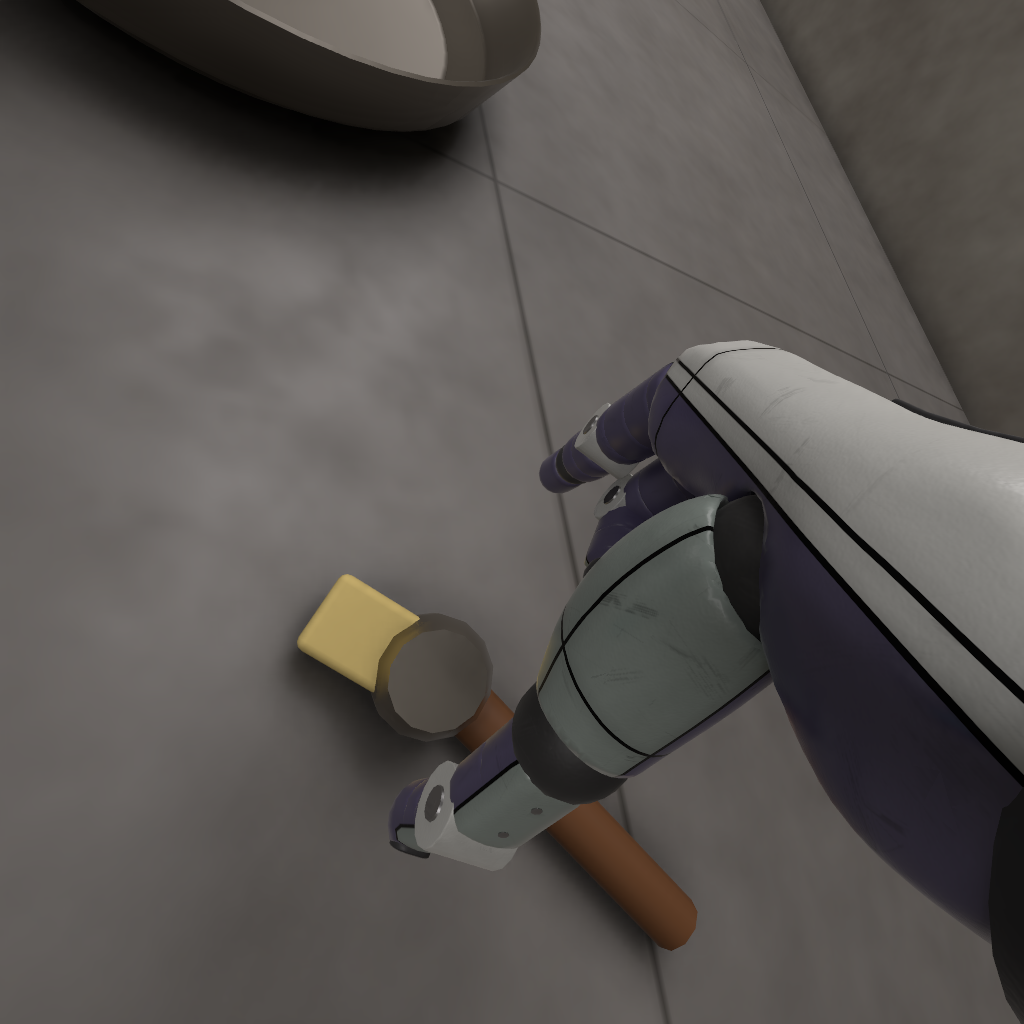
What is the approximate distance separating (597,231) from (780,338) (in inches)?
11.22

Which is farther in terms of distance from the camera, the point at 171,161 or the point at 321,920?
the point at 171,161

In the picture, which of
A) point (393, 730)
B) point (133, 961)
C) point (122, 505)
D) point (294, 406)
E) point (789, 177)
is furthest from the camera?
point (789, 177)

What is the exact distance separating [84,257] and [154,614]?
16.4cm

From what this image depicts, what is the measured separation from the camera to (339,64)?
31.0 centimetres

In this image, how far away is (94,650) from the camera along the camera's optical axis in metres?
0.210

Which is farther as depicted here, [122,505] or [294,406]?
[294,406]

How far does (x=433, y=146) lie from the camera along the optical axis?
17.49 inches

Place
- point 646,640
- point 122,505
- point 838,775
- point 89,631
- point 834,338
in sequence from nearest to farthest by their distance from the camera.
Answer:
point 838,775 → point 646,640 → point 89,631 → point 122,505 → point 834,338

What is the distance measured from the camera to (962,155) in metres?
1.089

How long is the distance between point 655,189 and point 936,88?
3.045ft

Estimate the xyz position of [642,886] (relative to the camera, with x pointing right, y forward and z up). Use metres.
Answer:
(0.060, 0.273, -0.172)

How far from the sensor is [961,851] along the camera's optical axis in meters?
0.050

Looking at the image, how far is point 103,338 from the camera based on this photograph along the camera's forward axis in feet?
0.831

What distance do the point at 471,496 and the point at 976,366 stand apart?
3.686 ft

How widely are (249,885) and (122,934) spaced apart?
38mm

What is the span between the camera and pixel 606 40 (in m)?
0.743

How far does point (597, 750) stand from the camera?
9.2 centimetres

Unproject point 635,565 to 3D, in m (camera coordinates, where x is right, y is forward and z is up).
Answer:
(0.018, 0.086, -0.008)

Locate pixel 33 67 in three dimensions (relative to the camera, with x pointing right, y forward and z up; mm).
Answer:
(-227, 283, 211)

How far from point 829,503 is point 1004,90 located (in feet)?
4.850

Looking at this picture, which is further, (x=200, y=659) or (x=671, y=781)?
(x=671, y=781)

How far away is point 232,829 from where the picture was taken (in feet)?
0.699
